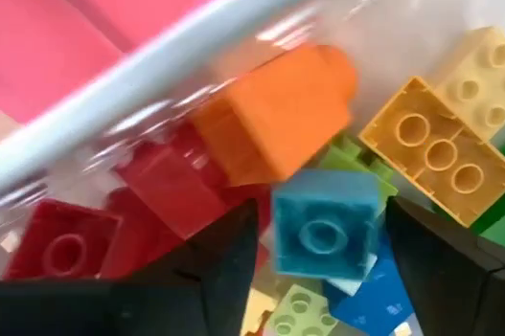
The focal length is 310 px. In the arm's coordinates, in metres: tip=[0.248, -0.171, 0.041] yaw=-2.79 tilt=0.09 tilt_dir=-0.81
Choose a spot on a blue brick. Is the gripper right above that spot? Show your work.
Blue brick: pixel (325, 235)
Going straight down, the gripper lands at: (330, 215)
Gap right in the image ≈ -0.002 m
Gap up in the image ≈ -0.002 m
Image right, in the arm's axes = (cos(yaw), sin(yaw)) = (cos(-2.79), sin(-2.79)) = (-0.939, -0.344)
Image up, in the arm's axes = (-sin(yaw), cos(yaw)) = (0.344, -0.939)
Move = gap right · image right + gap up · image up = -0.002 · (-0.939, -0.344) + (-0.002) · (0.344, -0.939) = (0.001, 0.003) m
Goal = tip + move = (0.248, -0.171) + (0.001, 0.003) = (0.249, -0.168) m
Distance to move = √(0.001² + 0.003²) = 0.003 m
Lined up (within 0.02 m)? 0.003 < 0.02, so yes
